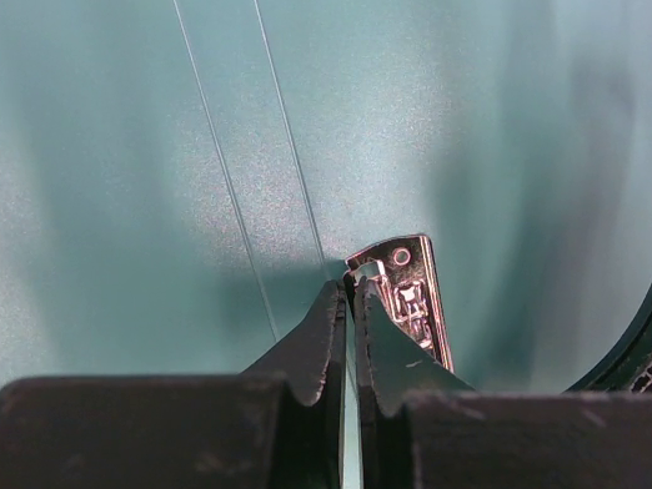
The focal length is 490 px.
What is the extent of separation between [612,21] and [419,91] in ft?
0.293

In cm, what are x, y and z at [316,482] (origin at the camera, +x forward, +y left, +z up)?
(6.2, 0.1, -3.0)

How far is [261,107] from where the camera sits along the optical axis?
131 millimetres

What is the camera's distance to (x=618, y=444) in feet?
0.100

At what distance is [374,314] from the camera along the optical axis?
0.370ft

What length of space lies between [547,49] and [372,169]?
79 millimetres

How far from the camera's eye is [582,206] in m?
0.183

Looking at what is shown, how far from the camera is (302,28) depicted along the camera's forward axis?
131 mm

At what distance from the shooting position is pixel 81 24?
11.3 centimetres

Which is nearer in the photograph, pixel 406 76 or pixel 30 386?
pixel 30 386

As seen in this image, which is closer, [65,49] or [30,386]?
[30,386]

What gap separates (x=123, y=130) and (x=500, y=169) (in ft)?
0.388

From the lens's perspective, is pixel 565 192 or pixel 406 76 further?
pixel 565 192

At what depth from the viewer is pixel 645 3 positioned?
177 mm

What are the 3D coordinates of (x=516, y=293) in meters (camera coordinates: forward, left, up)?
(0.179, -0.071, -0.018)

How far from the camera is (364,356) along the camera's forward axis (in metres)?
0.090

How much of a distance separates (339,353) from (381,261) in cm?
6.3

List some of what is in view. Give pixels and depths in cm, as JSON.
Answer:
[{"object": "metal clip", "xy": [414, 286], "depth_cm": 15.8}]
